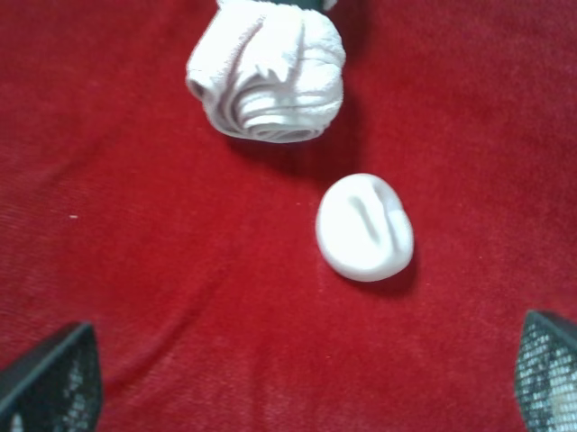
### what depth is the spot at x=119, y=67 at
[A] 404 millimeters
[B] 784 millimeters
[A]

### Give me the range from the camera to the spot at x=306, y=274.
[A] 579 millimeters
[B] 898 millimeters
[C] 374 millimeters
[C]

### Check: the spot at x=514, y=188 nearer than 700 millimeters to camera?
[A] Yes
[B] No
[A]

